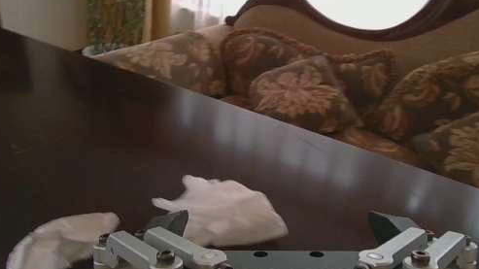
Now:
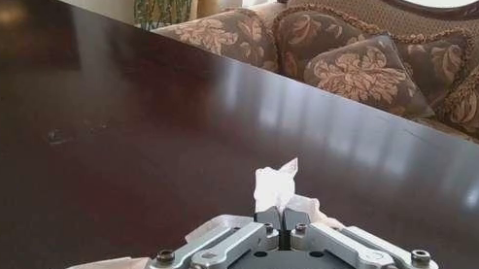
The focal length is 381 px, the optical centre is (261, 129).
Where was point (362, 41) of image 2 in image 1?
[301, 60]
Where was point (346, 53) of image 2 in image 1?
[286, 72]
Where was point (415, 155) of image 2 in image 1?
[298, 153]
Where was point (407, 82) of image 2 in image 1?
[340, 97]
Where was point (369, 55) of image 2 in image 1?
[306, 74]
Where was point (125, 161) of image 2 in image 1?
[75, 163]
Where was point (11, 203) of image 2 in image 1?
out of view
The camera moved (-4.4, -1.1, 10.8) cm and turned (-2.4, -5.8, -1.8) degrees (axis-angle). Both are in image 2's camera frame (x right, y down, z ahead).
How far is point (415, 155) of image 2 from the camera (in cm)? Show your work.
Match in image 1: (298, 153)
Lens distortion: small
With the camera's turn undone = (298, 153) rotated by (2.4, 5.8, 1.8) degrees = (337, 139)
Parallax in x = 337 - 415 = -78 px
Pixels from centre = 337 - 261 = 76 px
Depth = (focal length × move right - pixels from centre × move ahead) / parallax = (381 × (-4.4) - 76 × 10.8) / (-78) = (-1676.4 - 820.8) / (-78) = -2497.2 / (-78) = 32.0 cm
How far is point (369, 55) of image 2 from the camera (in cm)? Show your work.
Match in image 1: (306, 74)
Lens distortion: small
With the camera's turn undone = (306, 74) rotated by (2.4, 5.8, 1.8) degrees = (348, 59)
Parallax in x = 348 - 369 = -21 px
Pixels from centre = 348 - 261 = 87 px
Depth = (focal length × move right - pixels from centre × move ahead) / parallax = (381 × (-4.4) - 87 × 10.8) / (-21) = (-1676.4 - 939.6) / (-21) = -2616 / (-21) = 124.6 cm
